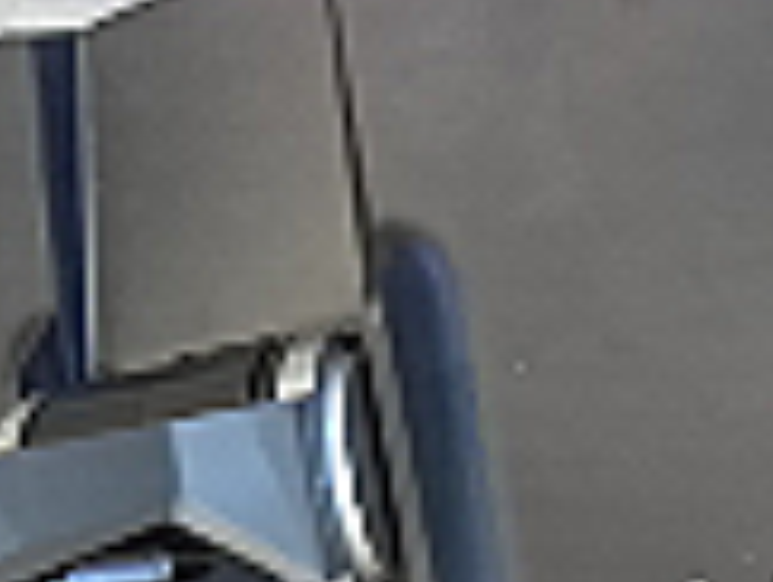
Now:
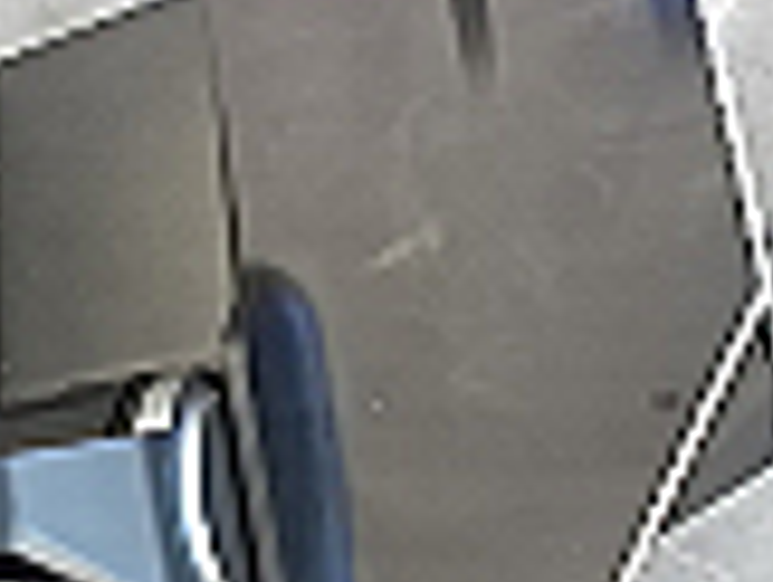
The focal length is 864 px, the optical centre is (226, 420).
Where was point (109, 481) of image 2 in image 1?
[261, 450]
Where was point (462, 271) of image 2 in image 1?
[617, 219]
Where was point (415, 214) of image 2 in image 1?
[563, 161]
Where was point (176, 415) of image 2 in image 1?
[320, 377]
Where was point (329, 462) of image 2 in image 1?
[472, 426]
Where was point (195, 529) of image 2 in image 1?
[344, 498]
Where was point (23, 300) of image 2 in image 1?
[131, 266]
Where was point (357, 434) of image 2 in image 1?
[503, 395]
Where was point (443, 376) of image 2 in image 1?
[598, 332]
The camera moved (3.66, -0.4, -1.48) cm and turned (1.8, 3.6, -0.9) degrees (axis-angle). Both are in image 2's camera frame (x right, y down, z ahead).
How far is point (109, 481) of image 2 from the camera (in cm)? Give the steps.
Match in image 1: (261, 450)
Lens distortion: small
Corrected for the turn = (261, 450) rotated by (-1.8, -3.6, 0.9) degrees = (206, 477)
Shift in x = 206 − 109 = 97 px
Pixels from centre = 206 − 226 = -20 px
Depth = (focal length × move right − pixels from centre × move ahead) ÷ shift = (864 × 3.66 − (-20) × (-1.48)) ÷ 97 = (3162.24 − 29.6) ÷ 97 = 3132.64 ÷ 97 = 32.3 cm
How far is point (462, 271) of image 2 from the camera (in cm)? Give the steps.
Match in image 1: (617, 219)
Lens distortion: small
Corrected for the turn = (617, 219) rotated by (-1.8, -3.6, 0.9) degrees = (554, 258)
Shift in x = 554 − 462 = 92 px
Pixels from centre = 554 − 226 = 328 px
Depth = (focal length × move right − pixels from centre × move ahead) ÷ shift = (864 × 3.66 − 328 × (-1.48)) ÷ 92 = (3162.24 − (-485.44)) ÷ 92 = 3647.68 ÷ 92 = 39.6 cm
